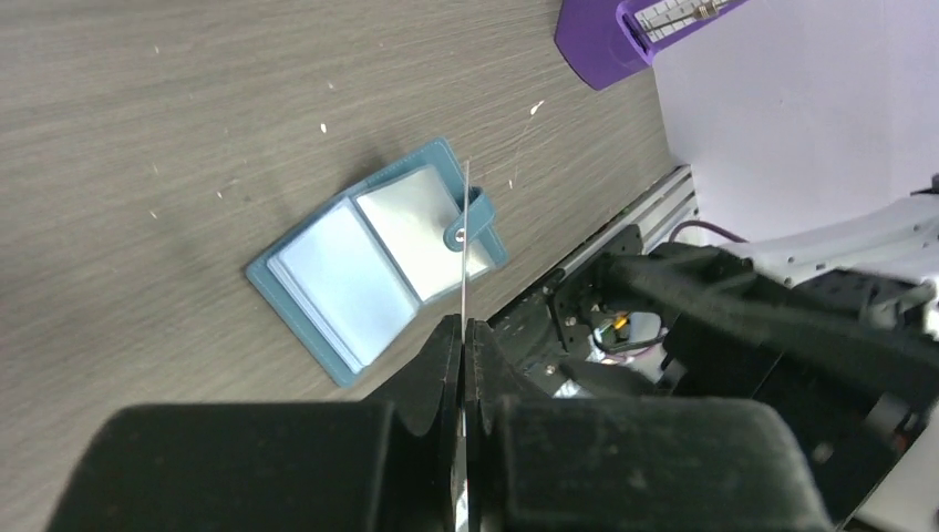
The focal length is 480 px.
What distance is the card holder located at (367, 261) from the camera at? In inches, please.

12.5

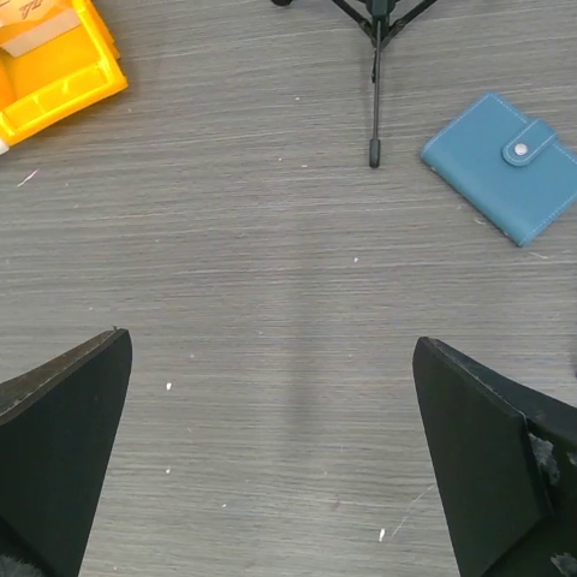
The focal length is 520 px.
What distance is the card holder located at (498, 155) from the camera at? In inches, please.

14.9

